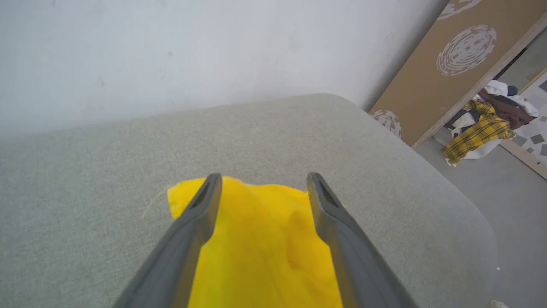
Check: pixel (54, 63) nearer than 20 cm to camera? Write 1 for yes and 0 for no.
0
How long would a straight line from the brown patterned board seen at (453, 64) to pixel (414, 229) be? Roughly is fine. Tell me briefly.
distance from the brown patterned board seen at (453, 64) to pixel (414, 229) is roughly 88 cm
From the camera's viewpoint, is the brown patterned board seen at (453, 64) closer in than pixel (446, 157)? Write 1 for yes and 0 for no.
1
